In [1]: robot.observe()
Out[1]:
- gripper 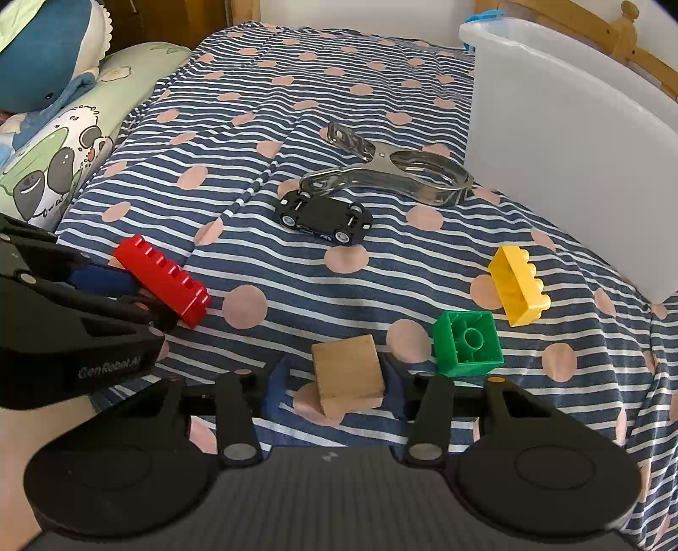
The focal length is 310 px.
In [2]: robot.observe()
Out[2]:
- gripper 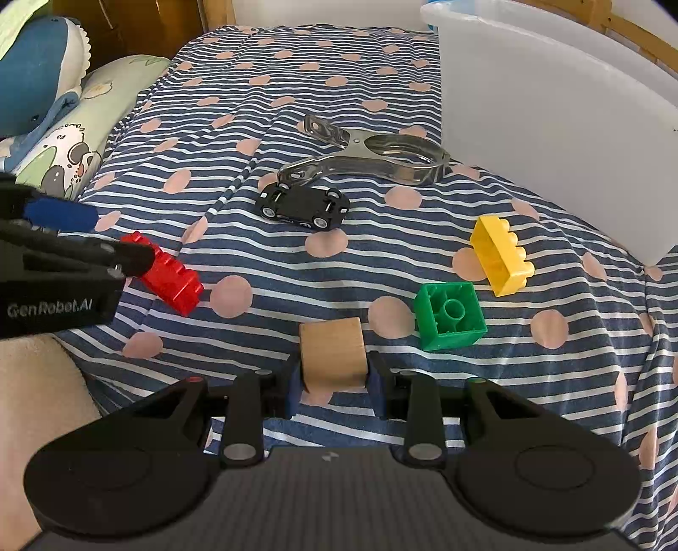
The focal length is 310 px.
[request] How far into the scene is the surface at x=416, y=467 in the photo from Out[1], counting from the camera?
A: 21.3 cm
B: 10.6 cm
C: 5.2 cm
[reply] C
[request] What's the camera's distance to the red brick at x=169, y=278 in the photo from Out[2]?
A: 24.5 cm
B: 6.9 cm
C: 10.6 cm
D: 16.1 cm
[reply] D
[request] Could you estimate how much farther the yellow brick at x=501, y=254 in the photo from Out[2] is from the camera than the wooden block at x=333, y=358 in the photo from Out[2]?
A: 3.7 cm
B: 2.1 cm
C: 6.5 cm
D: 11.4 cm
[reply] A
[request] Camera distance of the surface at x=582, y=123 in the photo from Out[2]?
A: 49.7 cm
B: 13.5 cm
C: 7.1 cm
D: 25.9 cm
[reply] B
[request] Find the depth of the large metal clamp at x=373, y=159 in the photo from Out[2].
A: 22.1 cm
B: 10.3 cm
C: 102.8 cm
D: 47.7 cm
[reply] A
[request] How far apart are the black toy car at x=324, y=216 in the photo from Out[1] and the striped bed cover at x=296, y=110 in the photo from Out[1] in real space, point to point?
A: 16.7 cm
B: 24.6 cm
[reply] A
